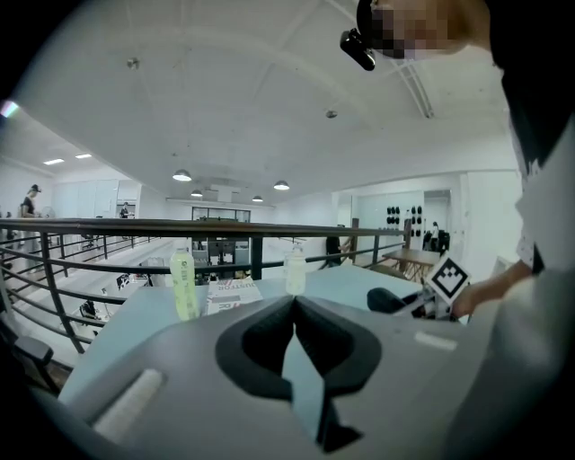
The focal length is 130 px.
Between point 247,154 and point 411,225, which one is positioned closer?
point 411,225

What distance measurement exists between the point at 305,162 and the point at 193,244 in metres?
7.51

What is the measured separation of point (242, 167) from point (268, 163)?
3.625 feet

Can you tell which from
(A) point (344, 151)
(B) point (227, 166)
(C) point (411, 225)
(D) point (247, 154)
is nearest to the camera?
(C) point (411, 225)

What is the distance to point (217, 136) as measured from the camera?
3174 millimetres

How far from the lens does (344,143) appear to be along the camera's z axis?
3544 mm

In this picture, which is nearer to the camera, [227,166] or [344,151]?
[344,151]

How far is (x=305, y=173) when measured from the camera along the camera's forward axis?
5092mm

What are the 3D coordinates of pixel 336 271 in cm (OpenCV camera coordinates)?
(27.9, 26.4, 80.1)

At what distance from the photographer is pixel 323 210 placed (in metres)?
4.79

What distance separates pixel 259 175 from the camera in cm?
589.1

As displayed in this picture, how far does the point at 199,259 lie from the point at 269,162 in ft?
21.33

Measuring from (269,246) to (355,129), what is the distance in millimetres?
6602

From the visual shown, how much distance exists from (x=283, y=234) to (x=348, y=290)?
1.490 feet

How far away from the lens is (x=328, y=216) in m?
4.62

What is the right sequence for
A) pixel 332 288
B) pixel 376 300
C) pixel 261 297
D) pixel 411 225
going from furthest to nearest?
1. pixel 411 225
2. pixel 332 288
3. pixel 261 297
4. pixel 376 300

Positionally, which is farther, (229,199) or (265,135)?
(229,199)

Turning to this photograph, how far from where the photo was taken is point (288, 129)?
3184 mm

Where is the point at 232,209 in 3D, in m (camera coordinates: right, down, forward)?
(-3.156, -1.043, 6.881)

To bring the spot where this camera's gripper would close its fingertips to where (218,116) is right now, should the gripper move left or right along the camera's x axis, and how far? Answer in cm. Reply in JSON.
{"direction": "left", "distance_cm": 175.7}

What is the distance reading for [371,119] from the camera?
2399 millimetres

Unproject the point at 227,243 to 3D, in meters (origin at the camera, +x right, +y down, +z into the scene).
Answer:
(-3.854, 0.888, 7.770)

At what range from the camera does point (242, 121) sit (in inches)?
109.98

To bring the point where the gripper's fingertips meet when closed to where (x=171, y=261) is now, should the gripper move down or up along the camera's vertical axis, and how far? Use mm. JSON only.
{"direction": "down", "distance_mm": 28}

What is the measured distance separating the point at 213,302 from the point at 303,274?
32.0 centimetres

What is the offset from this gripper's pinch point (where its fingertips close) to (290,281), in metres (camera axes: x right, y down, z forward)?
(-0.011, 0.144, 0.384)

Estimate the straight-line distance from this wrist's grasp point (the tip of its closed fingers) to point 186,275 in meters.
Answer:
0.32
